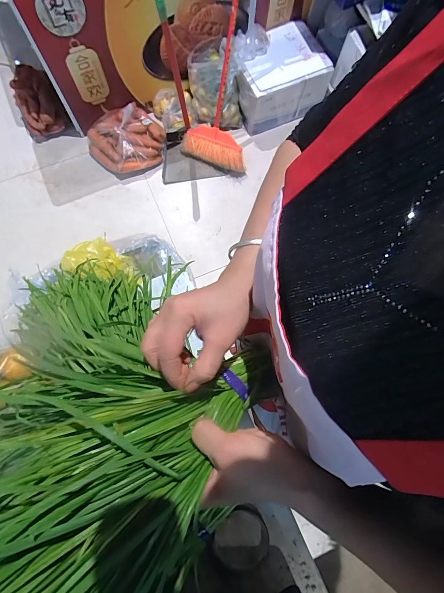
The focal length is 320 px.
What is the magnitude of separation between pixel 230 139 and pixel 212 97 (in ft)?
0.654

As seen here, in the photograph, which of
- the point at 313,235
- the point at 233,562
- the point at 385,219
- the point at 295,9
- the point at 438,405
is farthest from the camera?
the point at 295,9

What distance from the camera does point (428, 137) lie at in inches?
6.73

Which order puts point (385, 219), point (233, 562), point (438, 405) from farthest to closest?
point (233, 562), point (385, 219), point (438, 405)

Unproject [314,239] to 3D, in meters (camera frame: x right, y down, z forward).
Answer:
(0.063, -0.039, 0.221)

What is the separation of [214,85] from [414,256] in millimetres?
1652

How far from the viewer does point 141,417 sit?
295 millimetres

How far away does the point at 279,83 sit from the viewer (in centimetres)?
143.9

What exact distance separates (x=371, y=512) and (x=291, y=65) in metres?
1.696

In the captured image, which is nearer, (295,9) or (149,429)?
(149,429)

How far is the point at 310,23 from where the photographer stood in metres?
1.463

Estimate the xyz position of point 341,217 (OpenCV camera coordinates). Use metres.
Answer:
(0.078, -0.051, 0.209)

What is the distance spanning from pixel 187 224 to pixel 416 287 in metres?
1.439

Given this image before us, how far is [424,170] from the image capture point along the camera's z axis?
0.170 m

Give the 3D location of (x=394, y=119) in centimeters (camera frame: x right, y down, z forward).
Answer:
(10.0, -10.2, 18.6)

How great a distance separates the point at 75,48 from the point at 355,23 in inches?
43.87

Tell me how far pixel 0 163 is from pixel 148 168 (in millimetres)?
694

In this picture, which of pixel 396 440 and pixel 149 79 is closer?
pixel 396 440

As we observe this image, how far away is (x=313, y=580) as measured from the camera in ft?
1.590

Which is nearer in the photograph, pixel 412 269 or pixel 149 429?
pixel 412 269

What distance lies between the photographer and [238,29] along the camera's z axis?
4.661 feet

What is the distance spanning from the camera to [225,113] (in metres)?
1.573

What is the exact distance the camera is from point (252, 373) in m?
0.337
